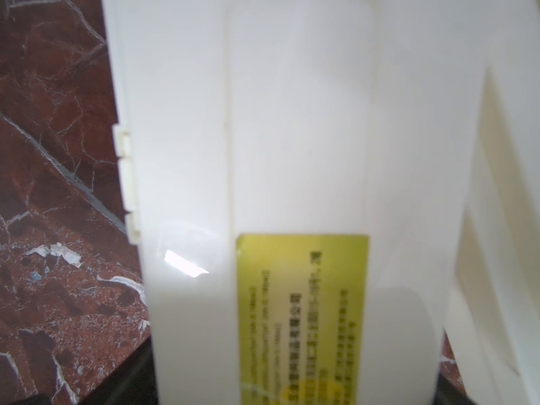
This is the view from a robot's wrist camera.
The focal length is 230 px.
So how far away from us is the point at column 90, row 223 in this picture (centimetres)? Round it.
~20 cm

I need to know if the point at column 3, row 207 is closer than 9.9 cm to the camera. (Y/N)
N

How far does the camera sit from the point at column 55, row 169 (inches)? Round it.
~8 in

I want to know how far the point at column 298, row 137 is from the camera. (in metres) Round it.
~0.05 m

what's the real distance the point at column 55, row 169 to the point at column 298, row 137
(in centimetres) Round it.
~25 cm

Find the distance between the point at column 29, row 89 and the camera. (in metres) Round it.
~0.20 m

